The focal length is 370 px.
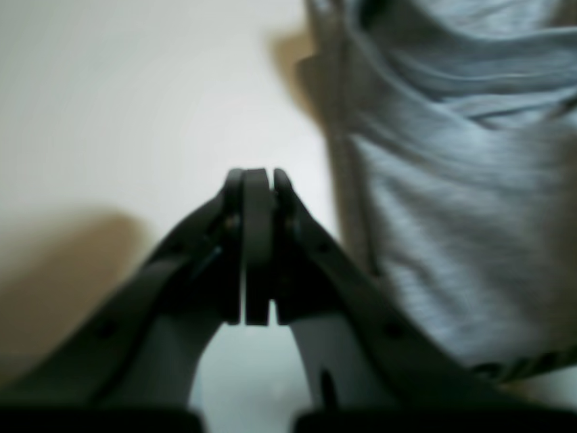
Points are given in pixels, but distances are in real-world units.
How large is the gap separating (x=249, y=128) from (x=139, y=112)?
0.163ft

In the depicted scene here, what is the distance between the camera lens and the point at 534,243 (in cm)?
19.8

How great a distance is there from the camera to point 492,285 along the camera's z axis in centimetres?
19.1

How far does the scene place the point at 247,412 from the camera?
6.34 inches

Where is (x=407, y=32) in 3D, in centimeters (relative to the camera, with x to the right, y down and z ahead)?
(5.5, -8.6, 17.6)

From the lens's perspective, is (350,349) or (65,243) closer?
(350,349)

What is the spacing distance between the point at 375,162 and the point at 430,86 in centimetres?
4.7

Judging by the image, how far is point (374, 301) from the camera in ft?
0.237

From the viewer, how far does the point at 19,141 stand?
5.60 inches

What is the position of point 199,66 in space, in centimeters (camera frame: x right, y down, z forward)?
(-4.1, -6.9, 16.5)

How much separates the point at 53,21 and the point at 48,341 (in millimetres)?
136

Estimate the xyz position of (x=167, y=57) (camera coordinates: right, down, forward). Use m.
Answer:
(-0.055, -0.072, 0.161)

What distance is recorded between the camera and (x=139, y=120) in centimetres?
15.6

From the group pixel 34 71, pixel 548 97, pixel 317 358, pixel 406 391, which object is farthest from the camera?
pixel 548 97

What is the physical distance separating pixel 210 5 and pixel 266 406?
0.186 metres

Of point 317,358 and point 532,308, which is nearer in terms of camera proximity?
point 317,358

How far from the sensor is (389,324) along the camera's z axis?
67mm

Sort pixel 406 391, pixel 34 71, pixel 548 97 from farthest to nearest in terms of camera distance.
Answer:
pixel 548 97 > pixel 34 71 > pixel 406 391

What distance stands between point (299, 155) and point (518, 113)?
11.8cm

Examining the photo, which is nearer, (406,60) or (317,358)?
(317,358)

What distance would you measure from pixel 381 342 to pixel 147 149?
0.433ft

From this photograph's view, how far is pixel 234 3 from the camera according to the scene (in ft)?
0.565

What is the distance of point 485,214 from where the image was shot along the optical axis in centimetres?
19.1
